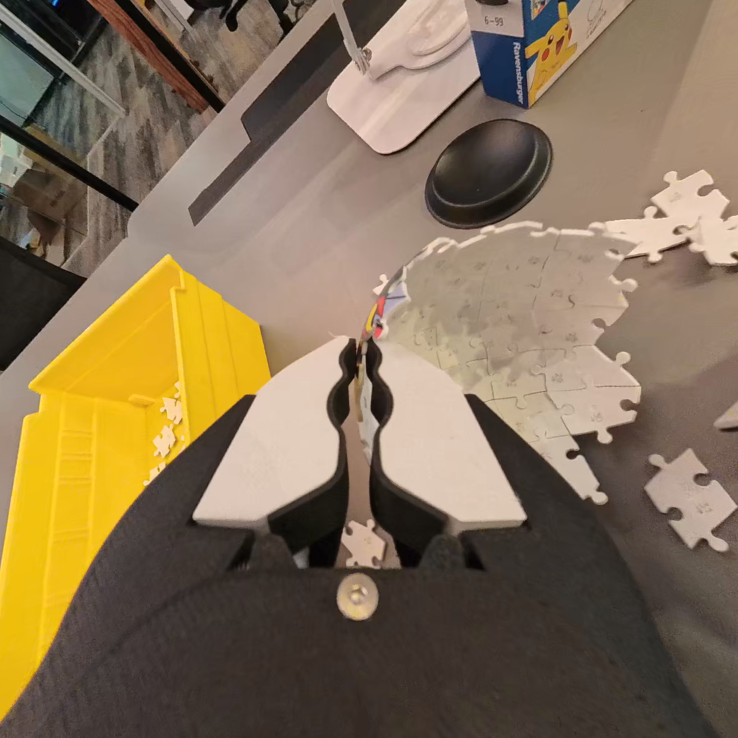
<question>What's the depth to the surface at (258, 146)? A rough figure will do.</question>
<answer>17 inches</answer>
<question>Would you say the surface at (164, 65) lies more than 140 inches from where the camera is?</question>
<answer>no</answer>
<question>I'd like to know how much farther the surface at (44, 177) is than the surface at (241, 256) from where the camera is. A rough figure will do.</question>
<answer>95 inches</answer>
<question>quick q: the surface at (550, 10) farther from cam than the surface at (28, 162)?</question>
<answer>no</answer>
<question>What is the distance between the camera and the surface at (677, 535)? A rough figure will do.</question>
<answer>6 inches</answer>
